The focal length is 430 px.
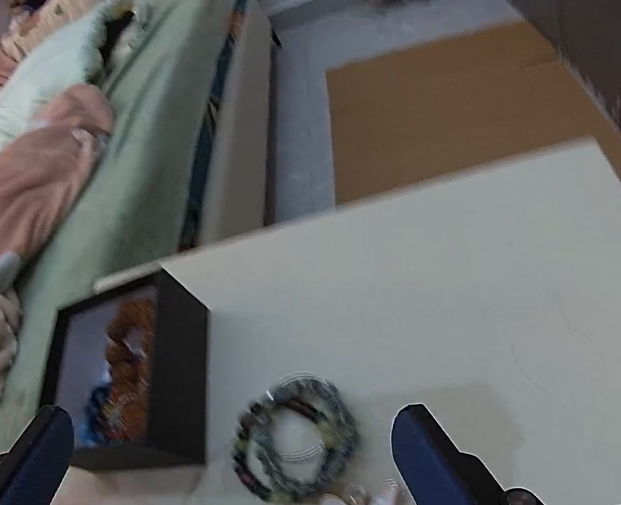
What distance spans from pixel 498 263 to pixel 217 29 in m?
0.917

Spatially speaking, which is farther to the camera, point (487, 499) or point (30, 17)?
point (30, 17)

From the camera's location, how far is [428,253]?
25.7 cm

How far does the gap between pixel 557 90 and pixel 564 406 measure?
95.8 centimetres

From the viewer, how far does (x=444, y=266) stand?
247 mm

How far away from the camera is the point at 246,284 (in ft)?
0.992

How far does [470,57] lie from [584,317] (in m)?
1.070

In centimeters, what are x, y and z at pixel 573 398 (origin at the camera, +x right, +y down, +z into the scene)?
(13.3, 6.6, 17.4)

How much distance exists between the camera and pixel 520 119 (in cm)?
86.0

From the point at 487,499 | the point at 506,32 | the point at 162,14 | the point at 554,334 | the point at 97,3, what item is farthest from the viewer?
the point at 97,3

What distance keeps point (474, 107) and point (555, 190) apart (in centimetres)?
80.0

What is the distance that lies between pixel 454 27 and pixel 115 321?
1303 mm

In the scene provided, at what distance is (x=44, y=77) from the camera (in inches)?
27.95

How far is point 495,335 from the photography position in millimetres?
211

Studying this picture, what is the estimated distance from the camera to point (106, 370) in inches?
11.78

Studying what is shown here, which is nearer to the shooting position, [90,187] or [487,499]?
[487,499]

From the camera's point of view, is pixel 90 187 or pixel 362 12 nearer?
pixel 90 187

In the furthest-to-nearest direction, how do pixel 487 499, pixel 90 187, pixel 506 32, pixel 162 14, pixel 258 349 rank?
pixel 506 32
pixel 162 14
pixel 90 187
pixel 258 349
pixel 487 499

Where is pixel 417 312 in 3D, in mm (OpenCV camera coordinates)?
(61, 33, 238)

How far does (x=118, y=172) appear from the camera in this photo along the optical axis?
51.2 centimetres

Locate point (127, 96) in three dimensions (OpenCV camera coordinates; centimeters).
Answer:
(-29.9, -27.5, 65.3)

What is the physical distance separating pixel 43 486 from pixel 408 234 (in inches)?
9.46

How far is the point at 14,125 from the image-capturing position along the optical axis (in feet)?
2.352
